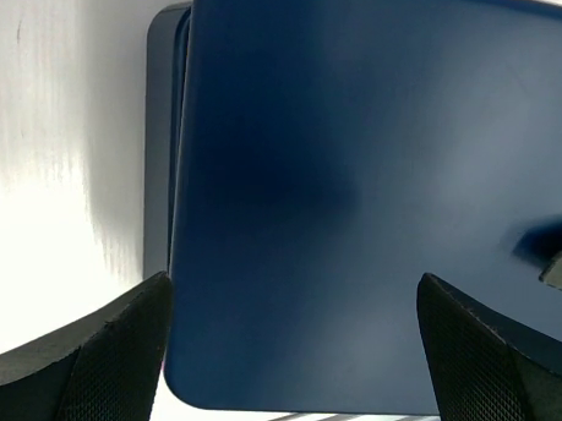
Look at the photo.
Operator: Can you tell how much farther the camera is from the point at (467, 286) than from the point at (306, 77) in centimeters?
Robot: 4.3 cm.
Operator: Determine whether the point at (110, 306) is positioned at a distance of less than 20 cm from the camera. Yes or no?
Robot: Yes.
Operator: Depth of the point at (429, 159) from the viewer in centimeters?
Robot: 16.2 cm.
Operator: So how far away from us is the point at (214, 7) in this picture in centimeters?
Robot: 13.7 cm.
Operator: what's the gap in depth from the point at (325, 171) to the point at (53, 218)
[centimeters]
Robot: 11.0 cm.
Operator: Say how far the point at (467, 286) is from the point at (110, 306). [centimeters]
Robot: 13.7 cm.
Operator: What's the 3D distance the point at (429, 159) to the point at (214, 7) in centimeters?
Robot: 8.3 cm.
Operator: Not the pixel distance, the real one: how far is the point at (306, 77) from the point at (325, 171) in centimeters?
Robot: 3.1 cm.
